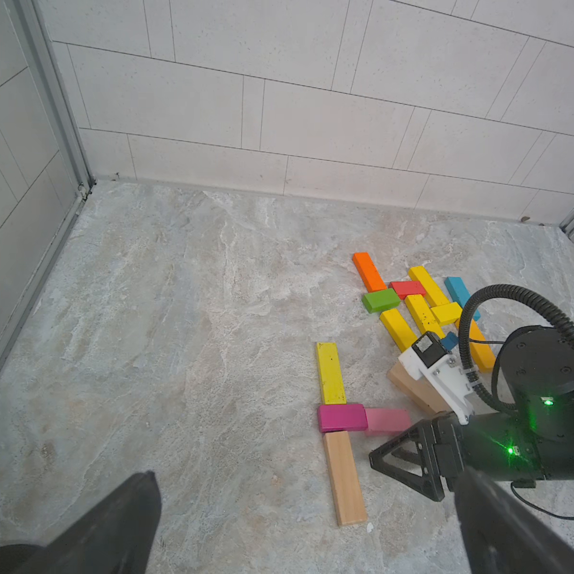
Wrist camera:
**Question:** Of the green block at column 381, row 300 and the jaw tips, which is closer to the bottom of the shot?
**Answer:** The jaw tips are nearer the bottom of the shot than the green block at column 381, row 300.

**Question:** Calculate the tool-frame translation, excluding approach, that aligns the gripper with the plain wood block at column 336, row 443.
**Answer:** Move the gripper 3.2 centimeters right and 21.7 centimeters down.

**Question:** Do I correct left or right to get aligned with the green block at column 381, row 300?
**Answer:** Right, judging by the image.

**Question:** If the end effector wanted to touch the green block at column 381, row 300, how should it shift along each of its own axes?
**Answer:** The TCP reaches the green block at column 381, row 300 after a tool-frame translation of 11.6 centimeters right, 14.6 centimeters down and 40.1 centimeters forward.

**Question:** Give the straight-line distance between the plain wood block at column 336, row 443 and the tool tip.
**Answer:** approx 29.5 centimeters

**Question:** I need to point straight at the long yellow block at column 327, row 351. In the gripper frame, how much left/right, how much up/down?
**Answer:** Shift 2.4 centimeters right and 17.2 centimeters down.

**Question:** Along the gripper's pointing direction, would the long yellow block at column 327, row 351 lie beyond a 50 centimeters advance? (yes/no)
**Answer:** no

